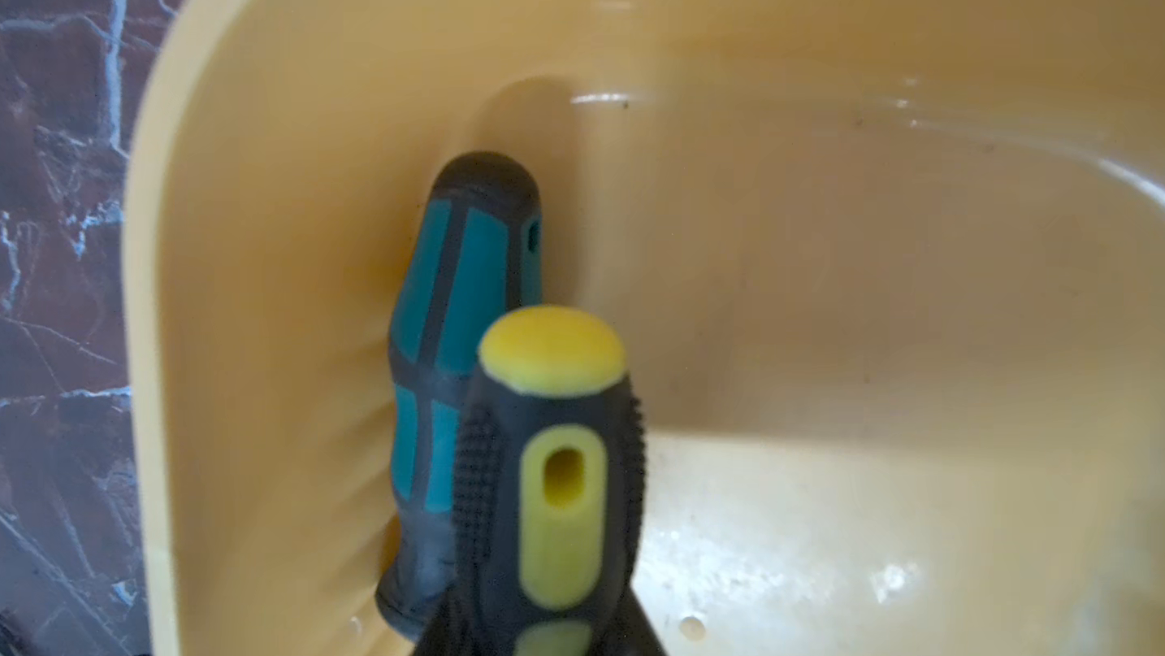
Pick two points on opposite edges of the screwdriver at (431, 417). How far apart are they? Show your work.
Actual size ≈ 9.9 cm
Edge pixels: (375, 602), (512, 158)
Size in the image = sqrt((512 - 375)^2 + (602 - 158)^2) = 465 px
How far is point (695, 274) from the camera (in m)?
0.107
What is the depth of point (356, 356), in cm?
10.6
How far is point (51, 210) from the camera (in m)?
0.171
